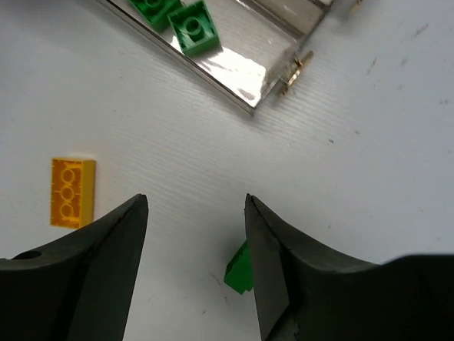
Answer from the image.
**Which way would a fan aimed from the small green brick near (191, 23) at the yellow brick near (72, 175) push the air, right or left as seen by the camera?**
left

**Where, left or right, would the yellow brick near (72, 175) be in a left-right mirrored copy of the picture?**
right

